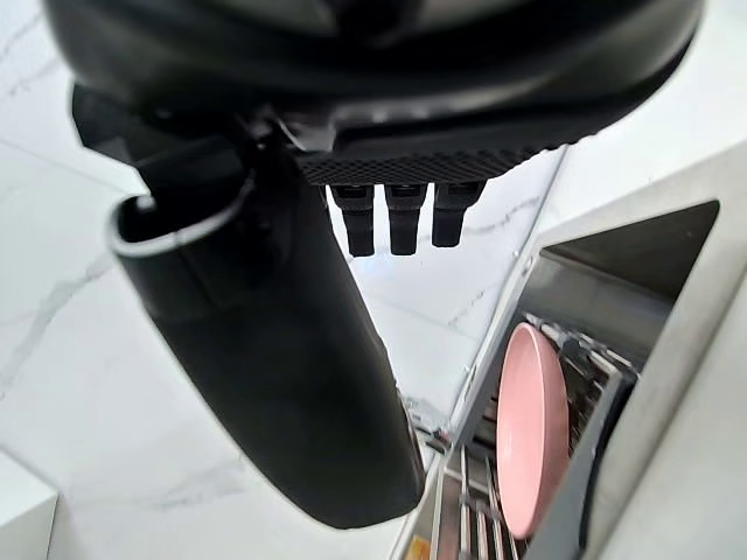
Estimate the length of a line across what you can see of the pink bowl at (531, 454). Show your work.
Actual size ≈ 15.4 cm
Edges: (529, 535), (536, 330)
Size in pixels = sqrt((536 - 529)^2 + (535 - 330)^2) = 205 px
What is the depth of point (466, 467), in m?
0.414
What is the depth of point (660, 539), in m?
0.088
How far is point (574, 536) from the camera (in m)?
0.124
